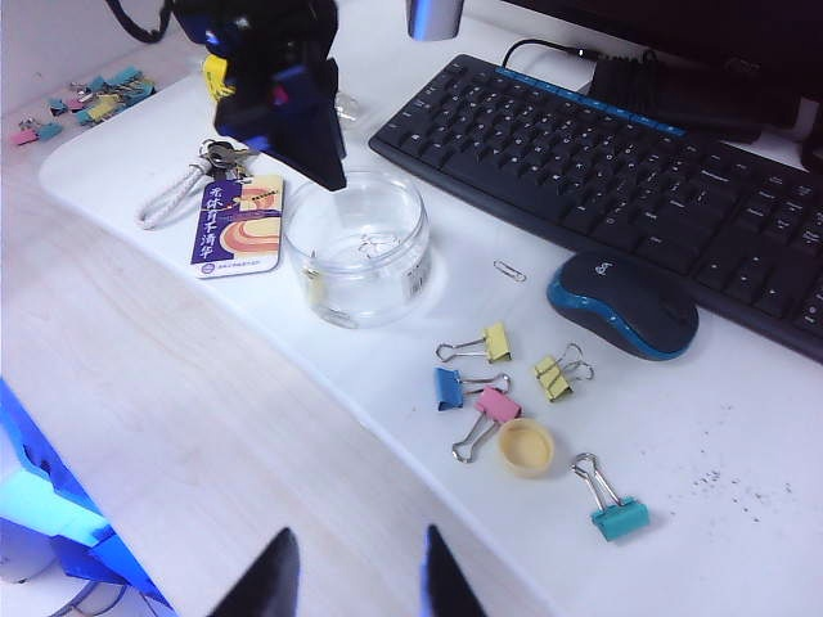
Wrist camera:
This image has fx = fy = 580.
1. What lateral offset separates the yellow clip at 549,372 from the gripper's fingertips, in inches? Digits only. Count right as positive.
3.4
2. Forward distance along the tool axis, fingertips to the mouse at 610,295, in inches? Digits only.
10.3
3. Lateral offset, tool tip to the mouse at 610,295, in inches? Digits only. Count right as positive.
4.9
